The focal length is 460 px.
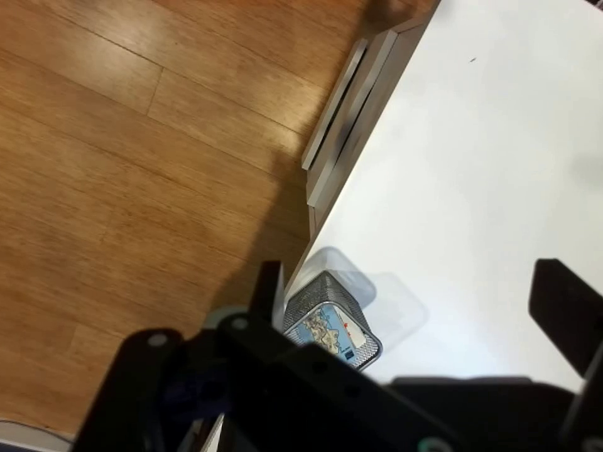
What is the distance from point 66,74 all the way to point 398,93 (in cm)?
114.0

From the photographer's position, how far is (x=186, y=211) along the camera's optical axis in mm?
1455

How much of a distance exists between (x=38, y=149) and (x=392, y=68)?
120.2 cm

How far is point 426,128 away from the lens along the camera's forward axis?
541 millimetres

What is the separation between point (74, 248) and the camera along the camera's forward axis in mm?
1490

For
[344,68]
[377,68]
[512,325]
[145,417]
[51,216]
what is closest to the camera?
[145,417]

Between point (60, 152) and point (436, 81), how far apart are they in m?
1.23

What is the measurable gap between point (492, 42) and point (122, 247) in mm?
1282

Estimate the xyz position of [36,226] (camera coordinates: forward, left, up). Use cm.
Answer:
(146.9, 82.0, -0.1)

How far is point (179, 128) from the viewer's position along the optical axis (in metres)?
1.37

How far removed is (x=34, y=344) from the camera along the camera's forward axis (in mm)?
1598

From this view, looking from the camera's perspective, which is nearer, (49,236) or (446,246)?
(446,246)

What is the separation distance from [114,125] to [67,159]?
0.18 meters

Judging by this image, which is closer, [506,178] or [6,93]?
[506,178]

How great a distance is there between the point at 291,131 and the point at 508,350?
941 mm

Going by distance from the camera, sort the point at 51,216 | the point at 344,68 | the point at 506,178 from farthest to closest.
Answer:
1. the point at 51,216
2. the point at 344,68
3. the point at 506,178

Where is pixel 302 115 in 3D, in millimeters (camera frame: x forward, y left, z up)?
(1372, -4, 328)

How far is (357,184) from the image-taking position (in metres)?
0.56

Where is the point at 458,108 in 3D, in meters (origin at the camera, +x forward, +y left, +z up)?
(0.534, -0.184, 0.138)

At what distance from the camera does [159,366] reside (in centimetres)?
10.1

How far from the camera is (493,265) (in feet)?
1.93

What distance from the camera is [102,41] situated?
1.30 meters

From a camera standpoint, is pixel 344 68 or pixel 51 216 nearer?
pixel 344 68
